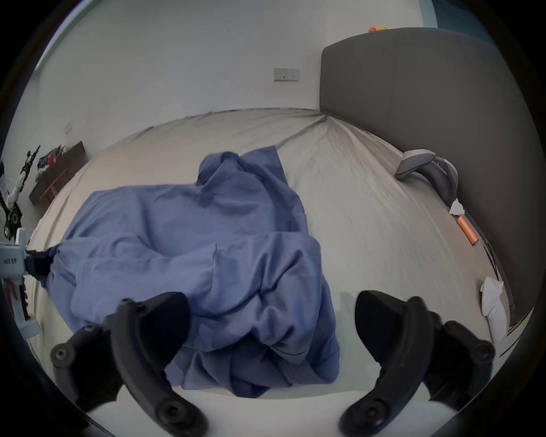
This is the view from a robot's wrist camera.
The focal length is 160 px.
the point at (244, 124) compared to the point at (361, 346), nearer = The point at (361, 346).
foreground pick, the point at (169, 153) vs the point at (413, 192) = The point at (413, 192).
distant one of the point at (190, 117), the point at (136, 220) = The point at (190, 117).
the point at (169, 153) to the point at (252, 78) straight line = 86.6 centimeters.
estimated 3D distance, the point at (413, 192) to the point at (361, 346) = 32.0 centimeters.
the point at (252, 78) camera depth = 81.7 centimeters.
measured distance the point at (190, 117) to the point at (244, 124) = 66.3 centimeters.
